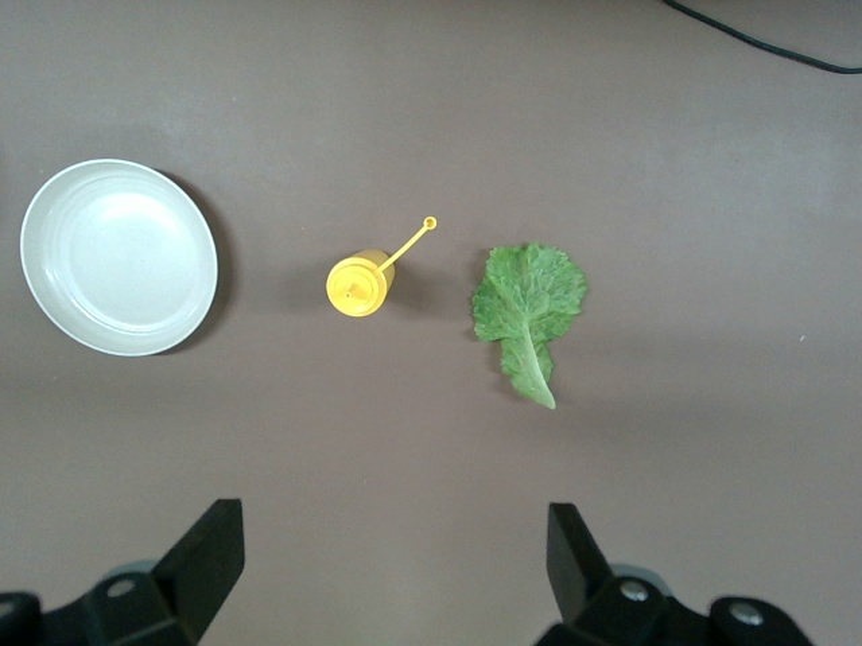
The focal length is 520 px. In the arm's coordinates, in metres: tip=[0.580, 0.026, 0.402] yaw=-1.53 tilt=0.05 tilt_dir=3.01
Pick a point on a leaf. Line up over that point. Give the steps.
Leaf: pixel (528, 296)
Where the gripper would land: (423, 317)
Error right in the picture: about 0.109 m
Error up in the picture: about 0.025 m
Picture right, in the arm's axes = (cos(yaw), sin(yaw)) = (cos(-1.53), sin(-1.53)) = (0.041, -0.999)
Picture up, in the arm's axes = (-sin(yaw), cos(yaw)) = (0.999, 0.041)
Move = error right * picture right + error up * picture up = 0.109 * (0.041, -0.999) + 0.025 * (0.999, 0.041) = (0.029, -0.108) m
New position = tip + move = (0.580, 0.026) + (0.029, -0.108) = (0.609, -0.082) m
Length of the move = sqrt(0.029^2 + (-0.108)^2) = 0.112 m
Lined up already (within 0.02 m)? 0.112 >= 0.02, so no
